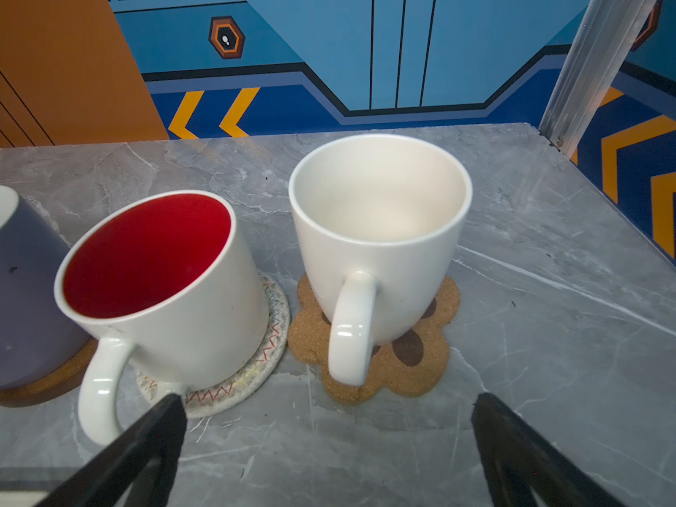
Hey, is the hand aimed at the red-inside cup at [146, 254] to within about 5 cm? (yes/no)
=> no
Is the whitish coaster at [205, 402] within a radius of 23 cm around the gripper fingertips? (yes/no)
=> yes
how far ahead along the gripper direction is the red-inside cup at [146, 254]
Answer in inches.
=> roughly 4.0 in
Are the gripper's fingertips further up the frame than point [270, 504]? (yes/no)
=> yes
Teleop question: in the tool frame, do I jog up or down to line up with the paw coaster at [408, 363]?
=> down
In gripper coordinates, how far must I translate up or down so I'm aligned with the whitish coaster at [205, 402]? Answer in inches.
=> 2.6 in down
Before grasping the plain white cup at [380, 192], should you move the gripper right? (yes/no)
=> yes
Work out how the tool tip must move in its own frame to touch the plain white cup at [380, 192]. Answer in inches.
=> 1.2 in to the right; 1.4 in up; 4.2 in forward
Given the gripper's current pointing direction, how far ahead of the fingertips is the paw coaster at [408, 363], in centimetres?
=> roughly 6.4 cm
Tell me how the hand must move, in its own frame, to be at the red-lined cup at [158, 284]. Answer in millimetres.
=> 118 mm to the left; 23 mm down; 103 mm forward
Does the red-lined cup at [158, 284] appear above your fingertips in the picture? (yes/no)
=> yes
